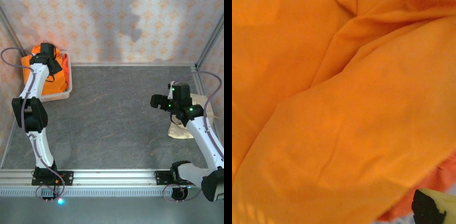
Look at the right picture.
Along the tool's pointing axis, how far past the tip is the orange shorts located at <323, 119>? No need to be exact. about 0.07 metres
